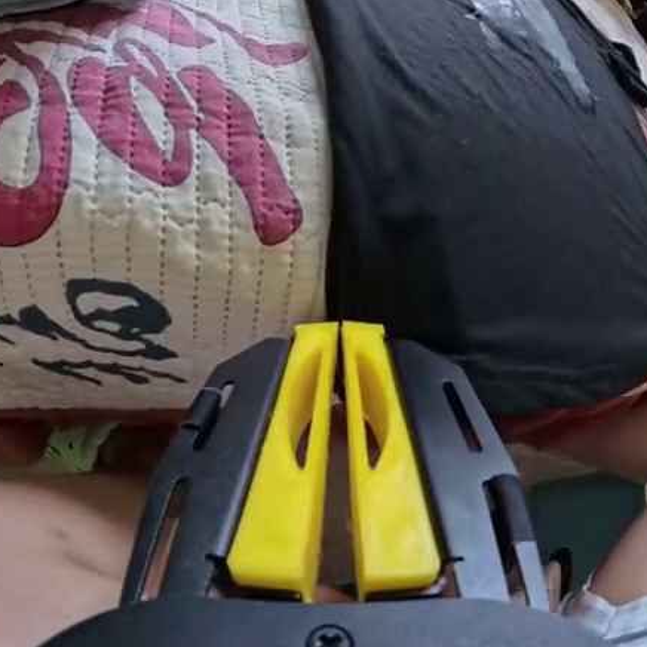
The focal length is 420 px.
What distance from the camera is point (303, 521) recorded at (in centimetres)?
6.8

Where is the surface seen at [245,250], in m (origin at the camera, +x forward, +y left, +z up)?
(0.170, 0.033, 0.031)

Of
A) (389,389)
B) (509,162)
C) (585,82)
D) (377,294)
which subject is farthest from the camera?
(585,82)

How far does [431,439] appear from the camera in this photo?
0.269ft

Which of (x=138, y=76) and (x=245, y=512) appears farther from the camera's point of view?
(x=138, y=76)

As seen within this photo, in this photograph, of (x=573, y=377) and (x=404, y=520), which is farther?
(x=573, y=377)

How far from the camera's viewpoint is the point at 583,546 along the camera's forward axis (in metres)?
0.625

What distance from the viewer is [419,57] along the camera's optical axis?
0.235 metres

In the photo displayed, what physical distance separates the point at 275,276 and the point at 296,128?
7.2cm

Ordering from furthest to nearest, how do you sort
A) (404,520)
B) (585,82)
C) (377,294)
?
1. (585,82)
2. (377,294)
3. (404,520)

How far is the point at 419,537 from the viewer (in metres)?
0.065

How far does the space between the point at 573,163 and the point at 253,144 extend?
0.259 m

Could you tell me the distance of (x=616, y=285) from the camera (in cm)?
25.7

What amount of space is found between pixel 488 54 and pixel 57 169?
32.3 centimetres

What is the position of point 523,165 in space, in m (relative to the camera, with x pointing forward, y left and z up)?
(0.245, -0.132, 0.105)

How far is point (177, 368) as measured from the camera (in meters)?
0.211

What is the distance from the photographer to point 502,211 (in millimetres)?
220

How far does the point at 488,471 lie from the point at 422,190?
0.511ft

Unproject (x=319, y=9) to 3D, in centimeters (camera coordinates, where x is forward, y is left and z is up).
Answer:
(22.2, 0.4, 20.1)

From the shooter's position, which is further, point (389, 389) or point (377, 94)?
point (377, 94)

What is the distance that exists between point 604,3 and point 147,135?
145.5 centimetres

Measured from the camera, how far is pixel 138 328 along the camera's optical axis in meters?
0.178

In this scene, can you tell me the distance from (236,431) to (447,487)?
4.4 cm
